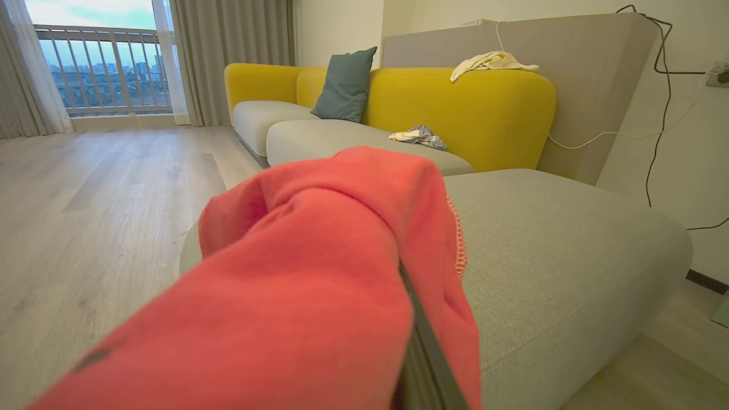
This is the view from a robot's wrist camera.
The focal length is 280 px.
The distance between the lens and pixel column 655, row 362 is 70 cm.
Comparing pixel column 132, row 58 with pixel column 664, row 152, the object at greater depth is pixel column 132, row 58.
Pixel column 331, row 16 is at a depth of 264 cm.
